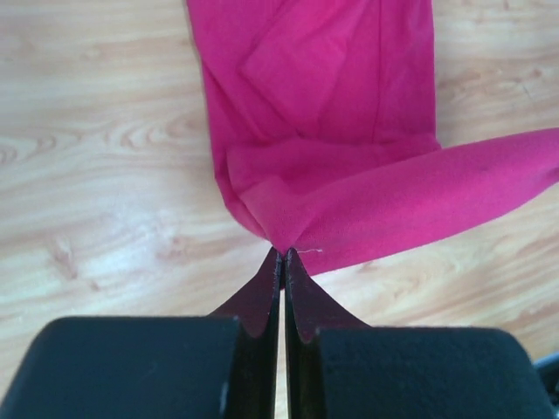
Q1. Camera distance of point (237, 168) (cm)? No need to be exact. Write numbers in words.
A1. twenty-nine centimetres

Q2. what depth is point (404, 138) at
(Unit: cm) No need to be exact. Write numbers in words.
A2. thirty-four centimetres

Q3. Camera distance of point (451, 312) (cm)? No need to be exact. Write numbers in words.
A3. forty centimetres

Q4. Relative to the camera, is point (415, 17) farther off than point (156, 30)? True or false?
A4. true

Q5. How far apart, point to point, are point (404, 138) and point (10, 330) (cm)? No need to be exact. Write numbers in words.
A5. thirty-nine centimetres

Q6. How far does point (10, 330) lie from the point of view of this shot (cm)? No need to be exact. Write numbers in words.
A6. twenty-eight centimetres

